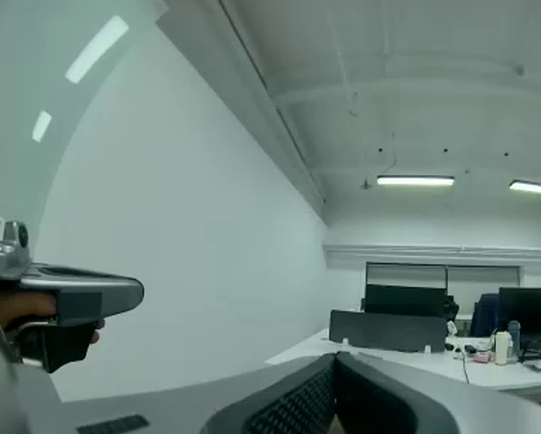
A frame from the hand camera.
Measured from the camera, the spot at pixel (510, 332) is 56 cm away.
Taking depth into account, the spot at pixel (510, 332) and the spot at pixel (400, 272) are 355 cm apart.
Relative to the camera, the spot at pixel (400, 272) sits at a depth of 377 cm.
